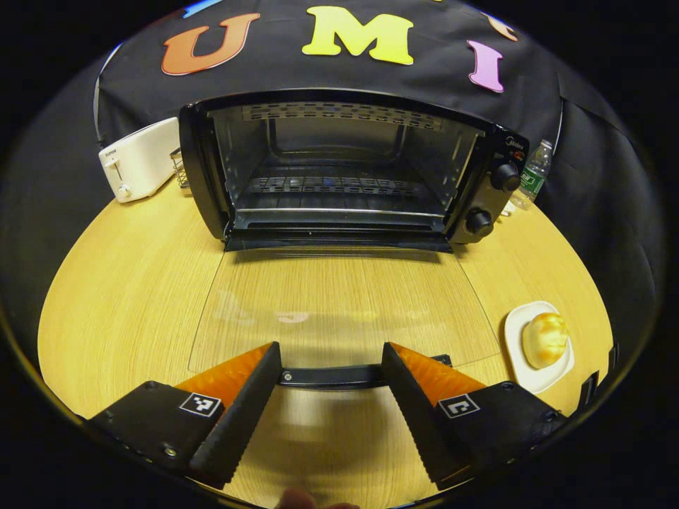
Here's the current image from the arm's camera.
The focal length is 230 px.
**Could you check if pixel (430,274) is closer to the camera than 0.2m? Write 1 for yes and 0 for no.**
0

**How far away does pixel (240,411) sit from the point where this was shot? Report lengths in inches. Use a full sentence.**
Measured from the camera, pixel (240,411) is 2.7in away.

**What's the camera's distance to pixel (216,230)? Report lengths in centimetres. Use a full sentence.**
From the viewpoint of this photo, pixel (216,230) is 21.8cm away.

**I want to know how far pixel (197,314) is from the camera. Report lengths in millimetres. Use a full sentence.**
Looking through the camera, pixel (197,314) is about 182mm away.

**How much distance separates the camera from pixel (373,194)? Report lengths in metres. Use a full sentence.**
Seen from the camera, pixel (373,194) lies at a depth of 0.279m.

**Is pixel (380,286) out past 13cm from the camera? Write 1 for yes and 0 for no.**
1

